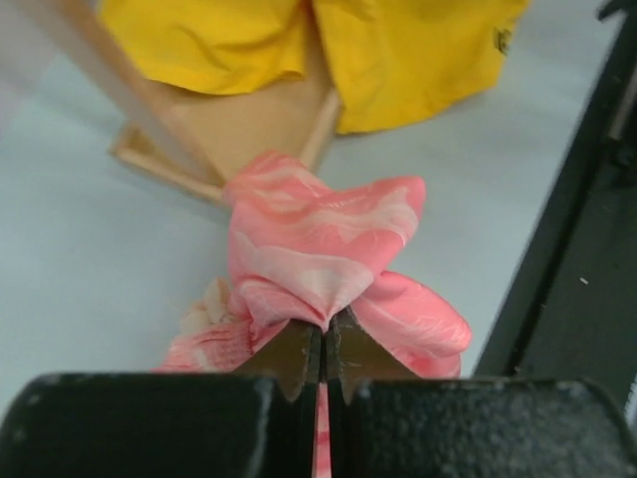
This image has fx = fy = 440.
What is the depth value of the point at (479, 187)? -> 0.535 m
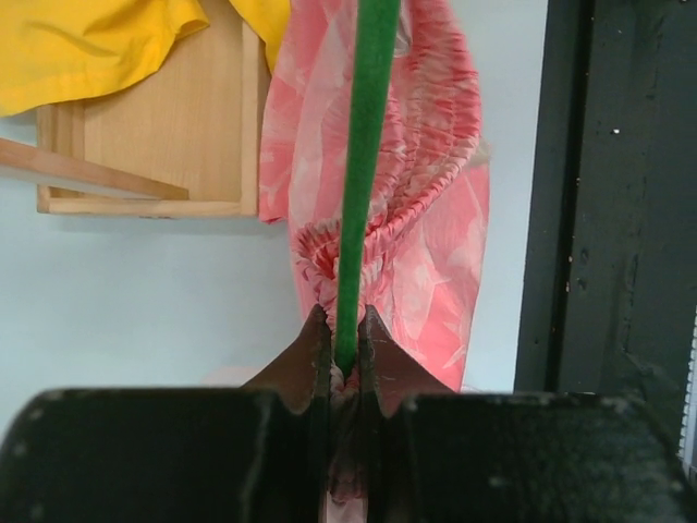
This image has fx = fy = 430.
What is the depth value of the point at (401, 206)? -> 0.164 m
